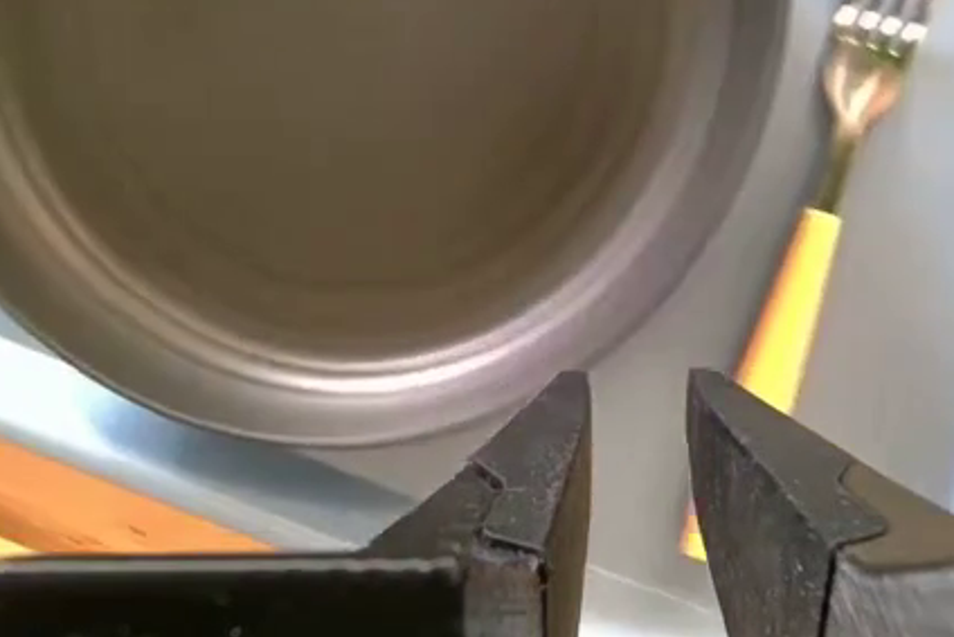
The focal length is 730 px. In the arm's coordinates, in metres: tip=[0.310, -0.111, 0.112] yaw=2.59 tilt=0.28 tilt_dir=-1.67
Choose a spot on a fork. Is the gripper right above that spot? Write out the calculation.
Fork: pixel (885, 12)
Spot straight below the gripper: (656, 311)
Error right in the image ≈ 0.064 m
Error up in the image ≈ 0.084 m
Image right, in the arm's axes = (cos(yaw), sin(yaw)) = (cos(2.59), sin(2.59)) = (-0.852, 0.524)
Image up, in the arm's axes = (-sin(yaw), cos(yaw)) = (-0.524, -0.852)
Move = error right × image right + error up × image up = 0.064 × (-0.852, 0.524) + 0.084 × (-0.524, -0.852) = (-0.099, -0.038) m
New position = tip + move = (0.310, -0.111) + (-0.099, -0.038) = (0.211, -0.149) m
Distance to move = √((-0.099)² + (-0.038)²) = 0.106 m
Lined up (within 0.02 m)? 0.106 ≥ 0.02, so no
